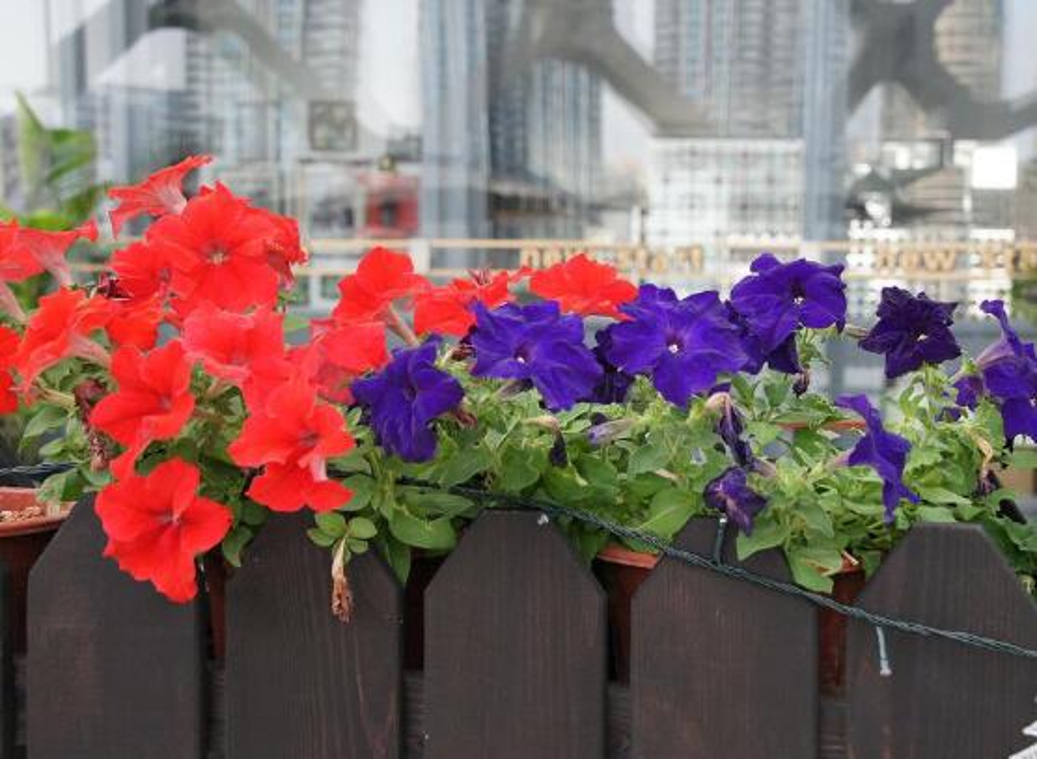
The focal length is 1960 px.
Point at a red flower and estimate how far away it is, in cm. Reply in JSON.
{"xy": [161, 526], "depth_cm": 102.5}
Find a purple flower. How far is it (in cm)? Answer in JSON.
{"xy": [676, 342], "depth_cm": 105.9}
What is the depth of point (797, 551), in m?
1.050
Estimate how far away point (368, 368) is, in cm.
103.7
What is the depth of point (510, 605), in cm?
108.8
